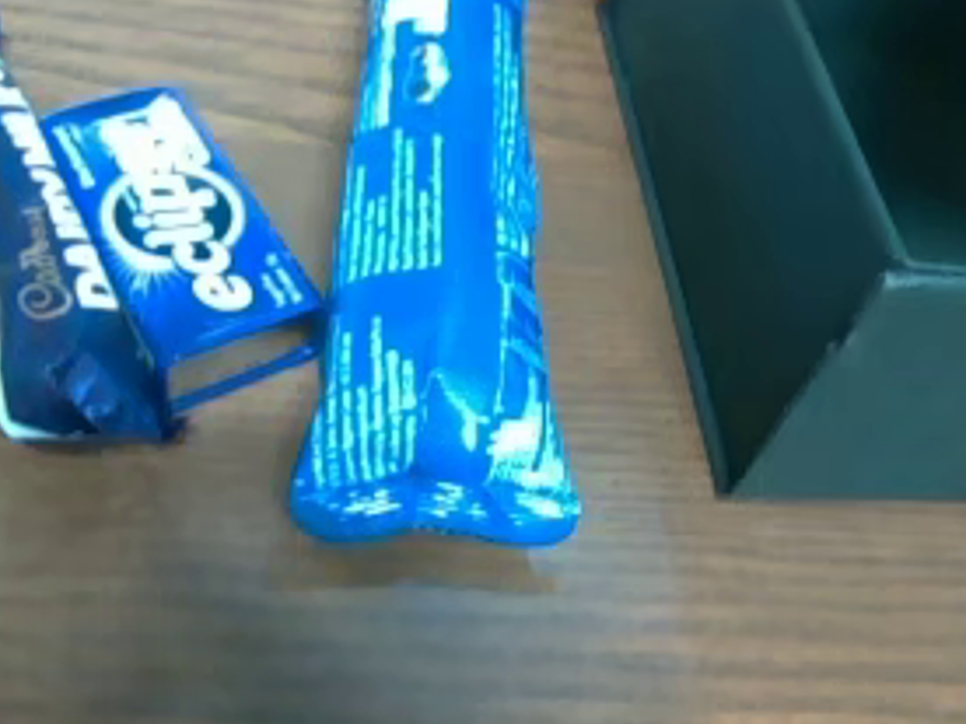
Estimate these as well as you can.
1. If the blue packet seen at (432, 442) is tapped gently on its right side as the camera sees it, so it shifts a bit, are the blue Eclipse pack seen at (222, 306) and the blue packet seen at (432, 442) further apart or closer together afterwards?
Closer together.
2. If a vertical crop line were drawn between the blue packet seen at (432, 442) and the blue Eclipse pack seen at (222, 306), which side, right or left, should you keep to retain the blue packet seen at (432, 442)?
Right.
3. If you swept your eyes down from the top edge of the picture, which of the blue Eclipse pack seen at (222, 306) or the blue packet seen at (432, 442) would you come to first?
The blue Eclipse pack.
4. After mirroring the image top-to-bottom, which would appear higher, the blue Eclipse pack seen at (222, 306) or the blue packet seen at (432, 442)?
The blue packet.
